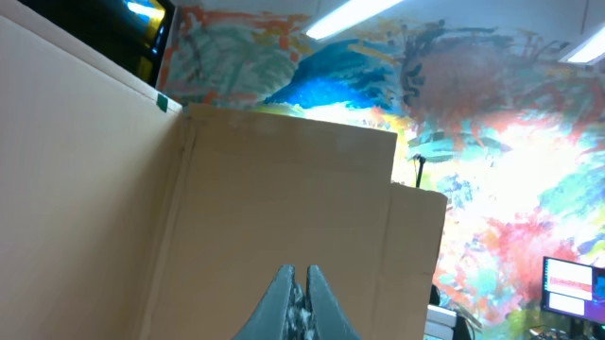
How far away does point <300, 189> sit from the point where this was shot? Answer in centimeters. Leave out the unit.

89.5

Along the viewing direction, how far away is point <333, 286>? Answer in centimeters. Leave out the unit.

84.5

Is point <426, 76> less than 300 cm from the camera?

yes

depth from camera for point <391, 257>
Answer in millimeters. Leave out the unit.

834

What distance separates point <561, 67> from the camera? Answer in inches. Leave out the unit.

83.1

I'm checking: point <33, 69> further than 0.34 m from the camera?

yes

